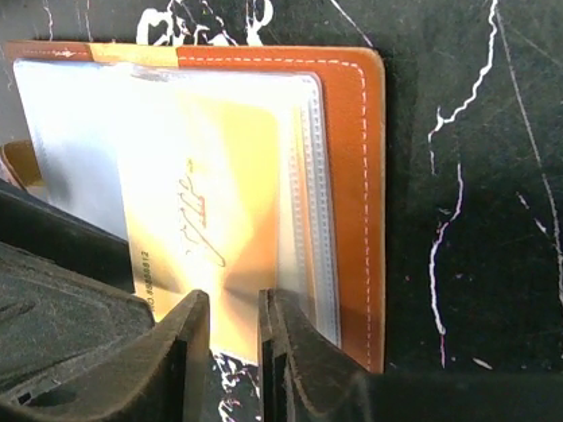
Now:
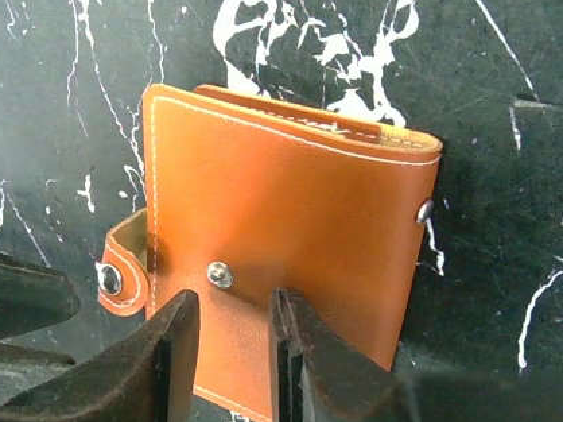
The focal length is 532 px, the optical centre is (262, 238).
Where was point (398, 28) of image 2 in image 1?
[259, 17]
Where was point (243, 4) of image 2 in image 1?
[150, 26]
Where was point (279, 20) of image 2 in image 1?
[177, 33]
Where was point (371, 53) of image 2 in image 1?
[245, 44]
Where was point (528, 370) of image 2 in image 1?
[448, 336]
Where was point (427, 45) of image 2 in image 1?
[284, 26]
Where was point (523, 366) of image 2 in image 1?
[443, 332]
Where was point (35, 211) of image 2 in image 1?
hidden
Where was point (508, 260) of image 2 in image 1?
[399, 221]
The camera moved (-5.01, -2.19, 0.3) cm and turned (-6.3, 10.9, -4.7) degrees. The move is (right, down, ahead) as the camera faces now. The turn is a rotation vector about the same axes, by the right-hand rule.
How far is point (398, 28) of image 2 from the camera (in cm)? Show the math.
Same point in image 1: (259, 17)
Lens distortion: small
Without the rotation = (259, 17) rotated by (6.3, -10.9, 4.7) degrees = (176, -63)
Parallax in x = 176 - 398 = -222 px
Pixels from centre = 176 - 262 = -86 px
Depth = (focal length · move right - pixels from centre · move ahead) / parallax = (532 · (-5.01) - (-86) · 0.3) / (-222) = (-2665.32 - (-25.8)) / (-222) = -2639.52 / (-222) = 11.9 cm
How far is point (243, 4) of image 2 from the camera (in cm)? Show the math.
Same point in image 1: (150, 26)
Lens distortion: small
Without the rotation = (150, 26) rotated by (6.3, -10.9, 4.7) degrees = (52, -75)
Parallax in x = 52 - 243 = -191 px
Pixels from centre = 52 - 262 = -210 px
Depth = (focal length · move right - pixels from centre · move ahead) / parallax = (532 · (-5.01) - (-210) · 0.3) / (-191) = (-2665.32 - (-63)) / (-191) = -2602.32 / (-191) = 13.6 cm
